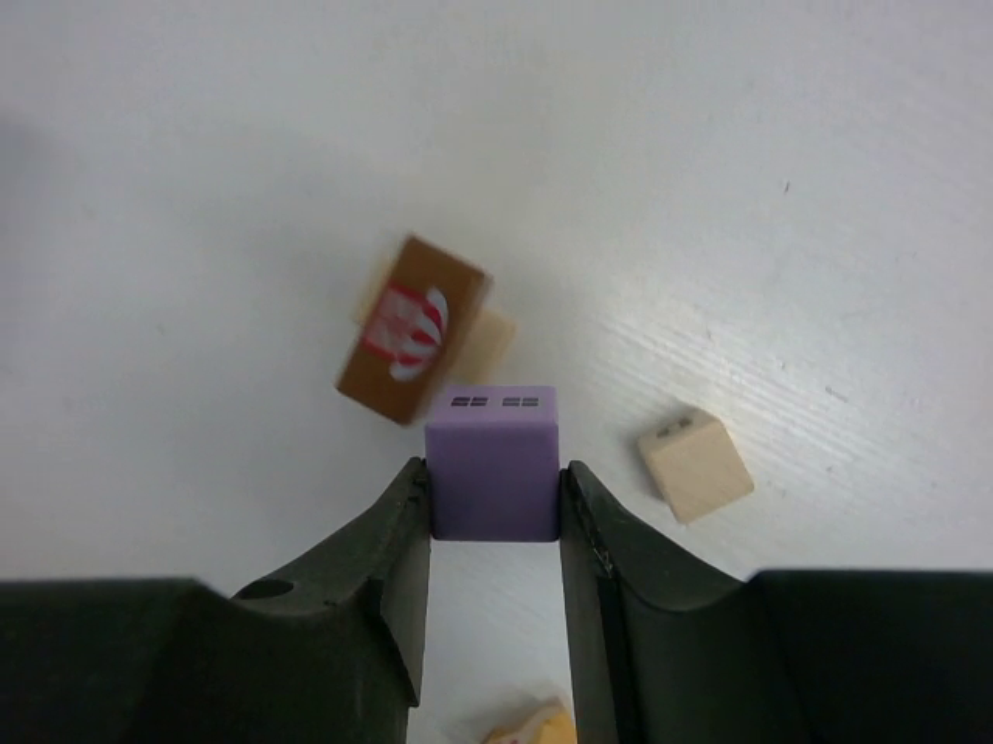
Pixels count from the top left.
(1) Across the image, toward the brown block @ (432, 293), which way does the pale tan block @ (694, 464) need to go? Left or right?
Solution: left
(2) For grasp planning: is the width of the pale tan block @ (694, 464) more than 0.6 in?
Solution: yes
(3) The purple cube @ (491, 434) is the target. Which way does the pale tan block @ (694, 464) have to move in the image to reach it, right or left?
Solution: left
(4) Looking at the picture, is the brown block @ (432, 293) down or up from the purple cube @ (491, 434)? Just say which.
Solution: up
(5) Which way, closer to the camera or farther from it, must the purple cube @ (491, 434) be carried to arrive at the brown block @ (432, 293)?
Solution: farther
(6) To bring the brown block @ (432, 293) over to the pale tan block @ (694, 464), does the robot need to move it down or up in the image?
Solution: down
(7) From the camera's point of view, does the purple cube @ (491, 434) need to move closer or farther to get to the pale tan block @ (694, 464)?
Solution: farther
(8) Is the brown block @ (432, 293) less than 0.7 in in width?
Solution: no
